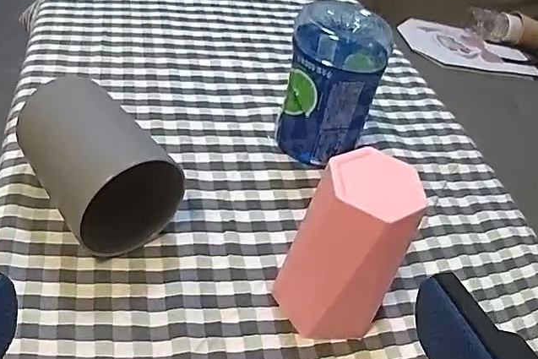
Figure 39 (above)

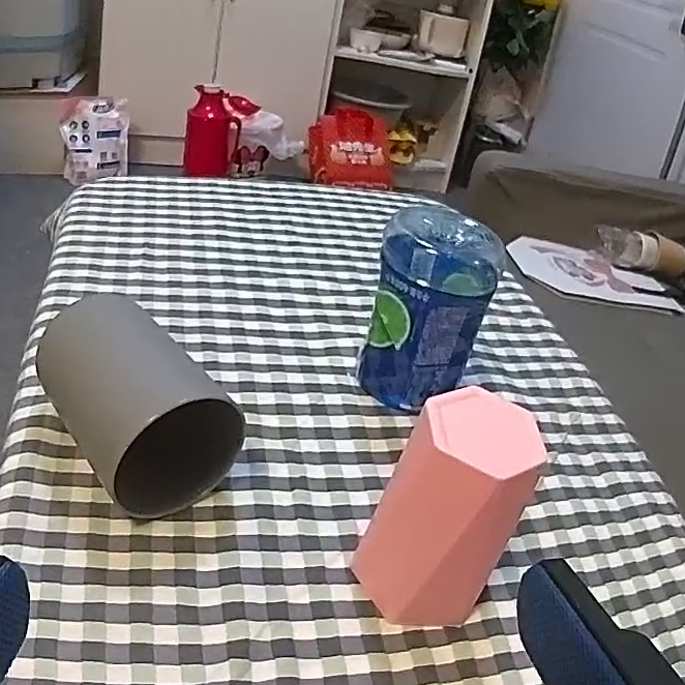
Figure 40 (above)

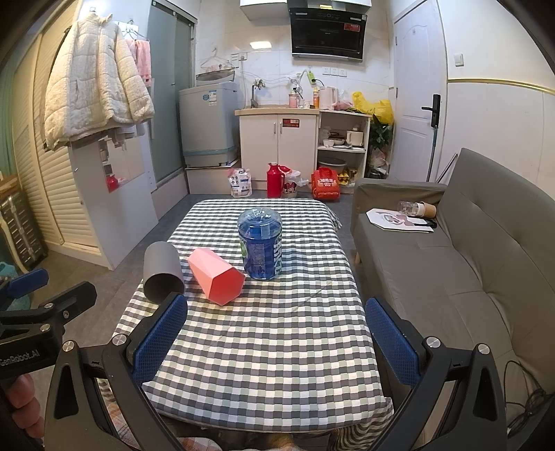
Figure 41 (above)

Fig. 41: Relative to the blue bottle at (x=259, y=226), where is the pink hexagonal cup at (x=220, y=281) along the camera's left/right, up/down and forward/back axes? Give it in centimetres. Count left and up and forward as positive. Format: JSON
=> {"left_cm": 5.5, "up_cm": -8.0, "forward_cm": -2.2}
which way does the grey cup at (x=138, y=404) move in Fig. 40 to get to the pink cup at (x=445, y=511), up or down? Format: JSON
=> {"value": "down"}
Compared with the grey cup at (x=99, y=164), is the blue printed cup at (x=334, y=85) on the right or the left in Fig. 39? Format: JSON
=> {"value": "right"}
